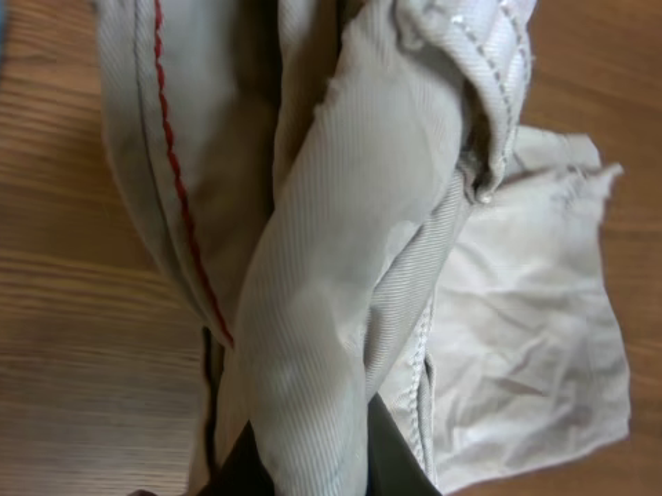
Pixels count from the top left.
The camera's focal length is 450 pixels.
Compared to point (393, 317), how much farther from the lens is point (18, 386)?
Answer:
17.0cm
Compared to point (366, 69), how much farther from the lens is point (599, 456)?
Answer:
34.1cm
Compared to point (79, 301), how much farther from the lens is point (659, 90)?
Answer:
13.7cm
Depth estimate for point (443, 110), please.
Answer:
8.9cm
Estimate how far point (443, 110) lies from point (366, 69) in the physical scene.
Answer:
2.0cm
